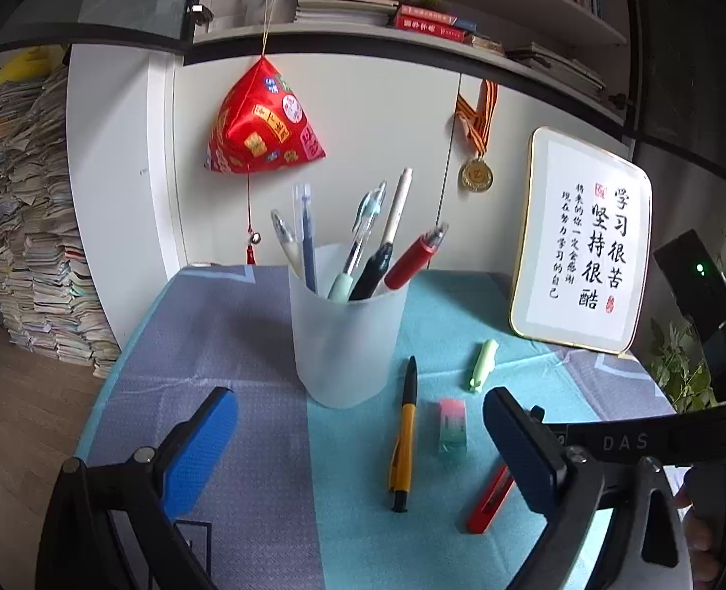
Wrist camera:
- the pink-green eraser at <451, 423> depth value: 192 mm
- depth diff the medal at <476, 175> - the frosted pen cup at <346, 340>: 350 mm
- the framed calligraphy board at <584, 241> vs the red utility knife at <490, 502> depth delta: 126 mm
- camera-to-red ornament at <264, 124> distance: 340 mm
